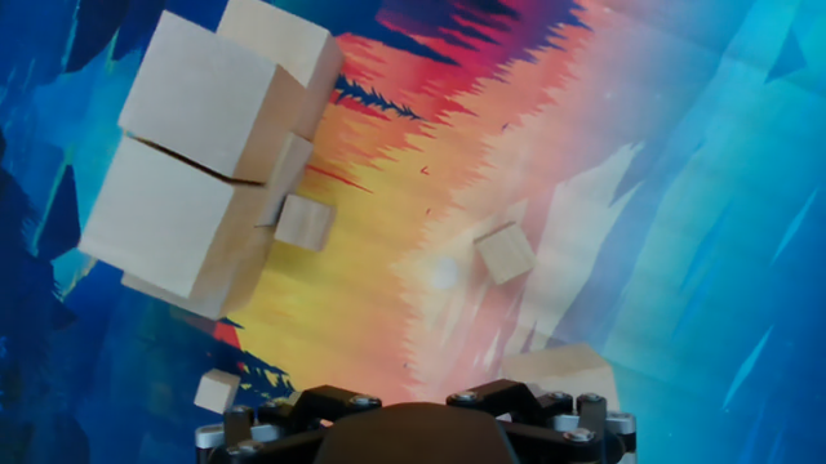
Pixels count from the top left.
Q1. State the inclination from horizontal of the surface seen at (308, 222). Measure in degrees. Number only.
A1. 4

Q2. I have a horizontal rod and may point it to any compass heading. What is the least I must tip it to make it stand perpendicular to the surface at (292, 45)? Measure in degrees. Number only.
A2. 89

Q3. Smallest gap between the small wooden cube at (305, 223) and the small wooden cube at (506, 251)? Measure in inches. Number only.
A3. 4

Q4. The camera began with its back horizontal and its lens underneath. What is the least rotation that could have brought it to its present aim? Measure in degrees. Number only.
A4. 4

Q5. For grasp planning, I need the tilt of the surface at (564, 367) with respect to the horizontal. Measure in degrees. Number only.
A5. 89

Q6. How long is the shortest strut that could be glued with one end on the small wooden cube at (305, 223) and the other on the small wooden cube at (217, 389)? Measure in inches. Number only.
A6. 4

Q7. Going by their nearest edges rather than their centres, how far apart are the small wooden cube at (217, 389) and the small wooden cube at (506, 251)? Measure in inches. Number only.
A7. 7

